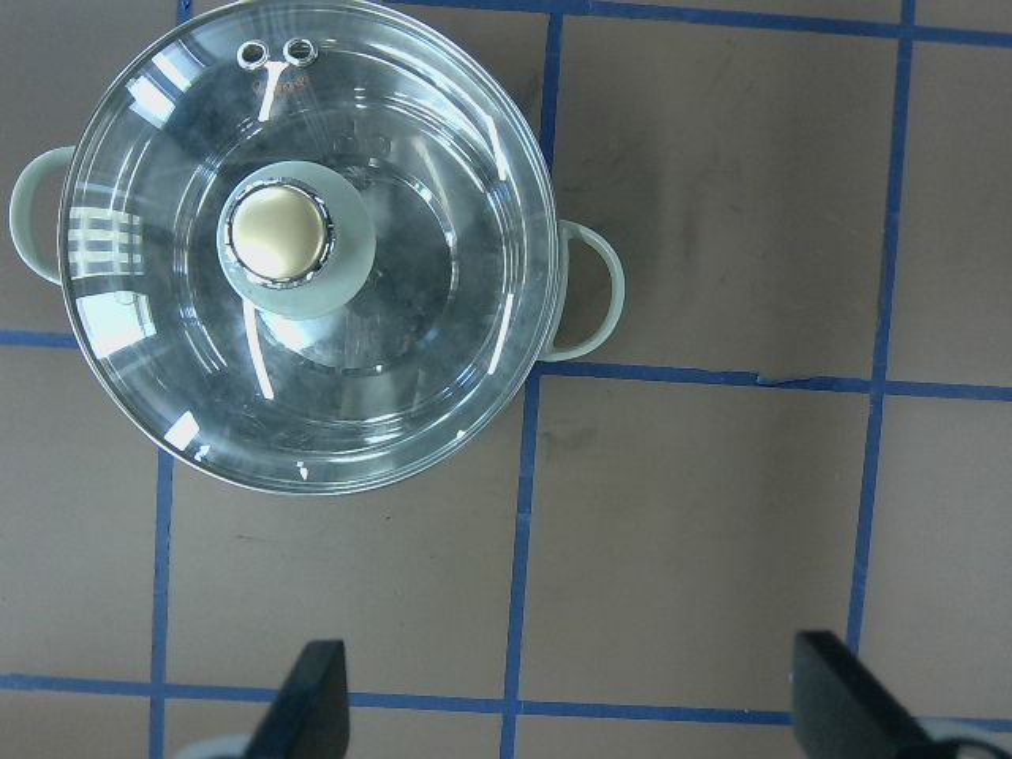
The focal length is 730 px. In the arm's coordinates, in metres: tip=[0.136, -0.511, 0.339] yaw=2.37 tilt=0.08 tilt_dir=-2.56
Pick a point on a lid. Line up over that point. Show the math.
Lid: pixel (427, 317)
Spot straight below the gripper: (520, 457)
Offset right in the image ≈ -0.057 m
Offset up in the image ≈ 0.093 m
Image right, in the arm's axes = (cos(yaw), sin(yaw)) = (cos(2.37), sin(2.37)) = (-0.717, 0.697)
Image up, in the arm's axes = (-sin(yaw), cos(yaw)) = (-0.697, -0.717)
Move = offset right × image right + offset up × image up = -0.057 × (-0.717, 0.697) + 0.093 × (-0.697, -0.717) = (-0.024, -0.106) m
Goal = tip + move = (0.136, -0.511) + (-0.024, -0.106) = (0.112, -0.617) m
Length of the move = √((-0.024)² + (-0.106)²) = 0.109 m
Already lined up (within 0.02 m)? 0.109 ≥ 0.02, so no
